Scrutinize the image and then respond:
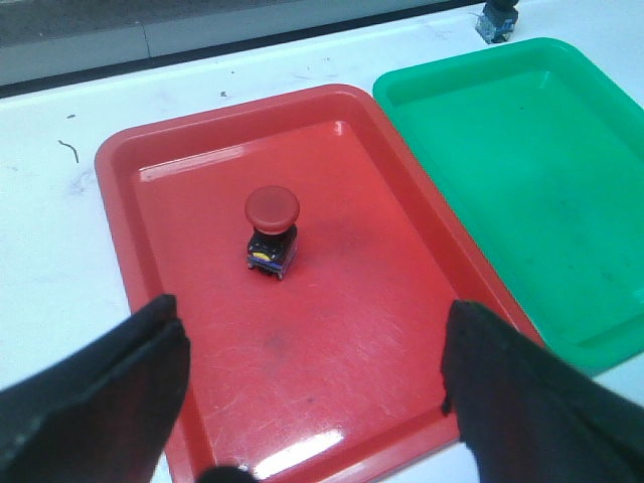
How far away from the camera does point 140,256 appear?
37.0 centimetres

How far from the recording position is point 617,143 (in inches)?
20.42

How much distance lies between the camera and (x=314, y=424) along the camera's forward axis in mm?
333

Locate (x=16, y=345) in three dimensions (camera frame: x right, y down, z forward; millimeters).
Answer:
(-215, 89, 349)

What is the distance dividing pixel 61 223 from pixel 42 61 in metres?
0.180

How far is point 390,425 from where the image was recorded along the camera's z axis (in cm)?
33.7

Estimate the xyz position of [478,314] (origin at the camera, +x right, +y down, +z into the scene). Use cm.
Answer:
(3.1, 1.9, 9.8)

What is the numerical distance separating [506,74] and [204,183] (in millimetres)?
365

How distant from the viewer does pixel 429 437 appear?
317 mm

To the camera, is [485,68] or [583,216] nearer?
[583,216]

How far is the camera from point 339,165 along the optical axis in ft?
1.546

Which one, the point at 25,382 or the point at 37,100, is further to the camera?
the point at 37,100

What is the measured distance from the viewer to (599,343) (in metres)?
0.366

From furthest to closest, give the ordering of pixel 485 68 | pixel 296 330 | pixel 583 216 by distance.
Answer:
1. pixel 485 68
2. pixel 583 216
3. pixel 296 330

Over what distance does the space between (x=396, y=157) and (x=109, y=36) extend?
0.304 metres

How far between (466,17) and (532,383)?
2.121 ft

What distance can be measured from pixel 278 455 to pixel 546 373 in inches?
11.04

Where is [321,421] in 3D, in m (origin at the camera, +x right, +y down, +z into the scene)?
(-0.001, 0.136, 0.334)

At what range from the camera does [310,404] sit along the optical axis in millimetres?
340

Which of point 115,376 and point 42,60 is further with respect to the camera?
point 42,60

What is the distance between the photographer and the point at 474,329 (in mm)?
97

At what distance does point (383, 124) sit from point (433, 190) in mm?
87

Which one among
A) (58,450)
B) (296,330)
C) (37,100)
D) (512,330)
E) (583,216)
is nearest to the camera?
(58,450)
